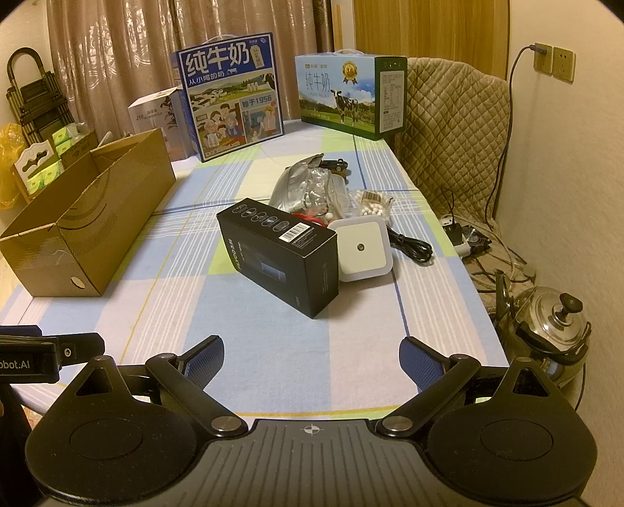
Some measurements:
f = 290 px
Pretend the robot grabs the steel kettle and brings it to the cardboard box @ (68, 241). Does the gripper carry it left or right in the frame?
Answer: Left.
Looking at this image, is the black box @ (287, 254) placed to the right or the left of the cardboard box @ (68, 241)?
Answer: Right.
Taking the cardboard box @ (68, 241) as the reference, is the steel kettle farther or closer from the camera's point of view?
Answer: Farther.
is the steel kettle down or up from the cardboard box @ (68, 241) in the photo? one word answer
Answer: Down.
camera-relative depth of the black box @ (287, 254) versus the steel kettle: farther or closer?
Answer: Closer.
